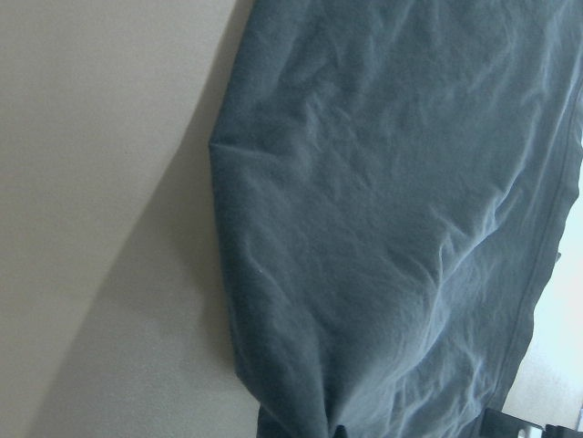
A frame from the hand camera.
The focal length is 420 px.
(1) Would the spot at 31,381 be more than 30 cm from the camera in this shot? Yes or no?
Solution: No
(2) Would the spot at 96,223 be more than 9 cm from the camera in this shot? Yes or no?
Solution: Yes
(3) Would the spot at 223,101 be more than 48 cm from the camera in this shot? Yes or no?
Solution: No
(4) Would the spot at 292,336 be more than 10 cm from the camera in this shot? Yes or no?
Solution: Yes
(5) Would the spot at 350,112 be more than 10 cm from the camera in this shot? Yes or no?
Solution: Yes
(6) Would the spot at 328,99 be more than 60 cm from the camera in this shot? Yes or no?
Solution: No
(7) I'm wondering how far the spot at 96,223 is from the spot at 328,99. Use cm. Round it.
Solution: approx 14 cm
